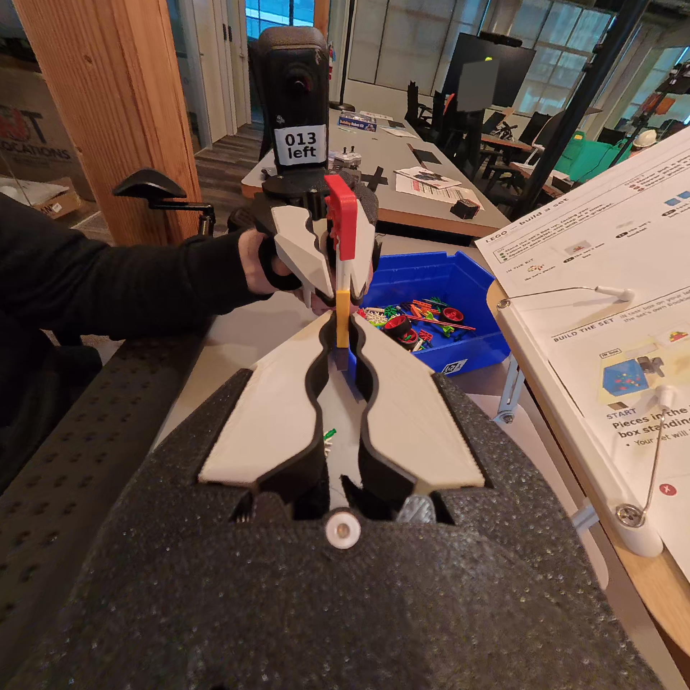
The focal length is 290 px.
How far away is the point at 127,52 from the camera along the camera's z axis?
19.53 inches

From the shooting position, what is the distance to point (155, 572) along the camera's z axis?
0.046 meters

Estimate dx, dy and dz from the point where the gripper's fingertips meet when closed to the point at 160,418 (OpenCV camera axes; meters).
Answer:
(-0.209, 0.098, 0.175)

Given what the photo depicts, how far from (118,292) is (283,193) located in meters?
0.270

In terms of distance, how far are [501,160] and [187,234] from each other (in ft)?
14.228

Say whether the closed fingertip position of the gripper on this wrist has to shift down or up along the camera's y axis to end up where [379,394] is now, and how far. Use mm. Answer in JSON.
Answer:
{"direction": "down", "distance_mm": 30}

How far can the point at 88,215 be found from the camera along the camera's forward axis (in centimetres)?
212.1

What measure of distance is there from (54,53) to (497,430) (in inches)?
33.76

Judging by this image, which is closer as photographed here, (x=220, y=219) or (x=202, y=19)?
(x=220, y=219)

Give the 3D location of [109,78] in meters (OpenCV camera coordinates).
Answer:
(-0.421, -0.475, 0.517)

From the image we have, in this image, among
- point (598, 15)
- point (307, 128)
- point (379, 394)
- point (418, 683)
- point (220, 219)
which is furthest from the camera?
point (598, 15)

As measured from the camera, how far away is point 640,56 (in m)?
4.782

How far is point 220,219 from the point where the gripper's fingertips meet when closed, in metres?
2.674

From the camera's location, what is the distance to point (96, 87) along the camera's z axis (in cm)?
52.5

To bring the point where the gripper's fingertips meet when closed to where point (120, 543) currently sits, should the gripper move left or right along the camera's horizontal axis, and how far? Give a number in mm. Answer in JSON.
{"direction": "left", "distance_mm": 41}

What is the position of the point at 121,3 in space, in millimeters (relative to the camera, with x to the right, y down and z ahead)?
(-356, -544, 461)

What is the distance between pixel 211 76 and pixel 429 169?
4156mm

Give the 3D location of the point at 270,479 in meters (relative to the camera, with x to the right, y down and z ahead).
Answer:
(-0.016, 0.030, 0.064)

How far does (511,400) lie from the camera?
368 millimetres

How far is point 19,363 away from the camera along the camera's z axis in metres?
0.319

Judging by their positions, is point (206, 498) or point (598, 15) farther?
point (598, 15)

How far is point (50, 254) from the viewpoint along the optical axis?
12.74 inches

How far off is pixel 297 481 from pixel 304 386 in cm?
2.8

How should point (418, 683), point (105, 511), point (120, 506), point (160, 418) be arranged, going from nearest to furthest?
point (418, 683) → point (120, 506) → point (105, 511) → point (160, 418)

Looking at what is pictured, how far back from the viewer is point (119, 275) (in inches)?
13.70

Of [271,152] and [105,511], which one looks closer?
[105,511]

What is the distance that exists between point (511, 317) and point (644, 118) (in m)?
2.265
